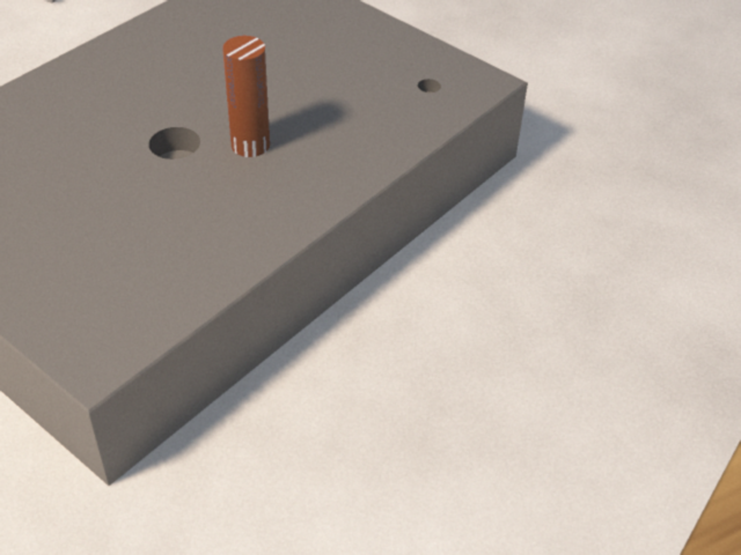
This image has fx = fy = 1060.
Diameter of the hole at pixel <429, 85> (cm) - 0.7 centimetres
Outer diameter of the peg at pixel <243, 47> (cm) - 1.1 centimetres
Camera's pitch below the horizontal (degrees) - 46 degrees
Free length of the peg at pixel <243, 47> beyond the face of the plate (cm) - 3.1 centimetres
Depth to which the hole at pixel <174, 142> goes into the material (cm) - 0.8 centimetres
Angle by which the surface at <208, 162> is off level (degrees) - 0 degrees
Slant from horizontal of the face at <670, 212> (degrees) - 0 degrees
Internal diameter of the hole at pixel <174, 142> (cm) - 1.4 centimetres
